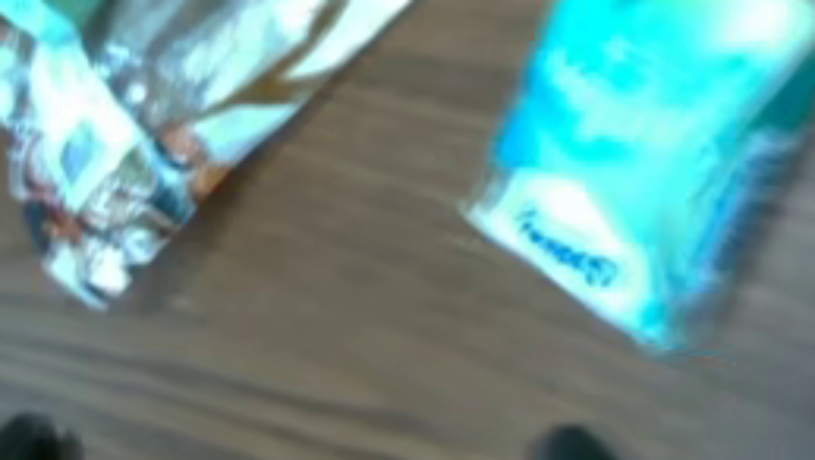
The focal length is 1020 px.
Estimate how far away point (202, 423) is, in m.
0.312
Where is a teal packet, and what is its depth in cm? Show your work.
Pixel: (693, 45)
Opposite edges: (534, 62), (772, 185)
Size in pixels = √((772 − 534)² + (185 − 62)²) = 268 px
Real size ≈ 5.1 cm
Distance from the camera = focal length × real size / size in pixels = 1020 × 5.1 / 268 = 19.4 cm
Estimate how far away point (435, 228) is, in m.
0.259
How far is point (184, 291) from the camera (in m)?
0.319
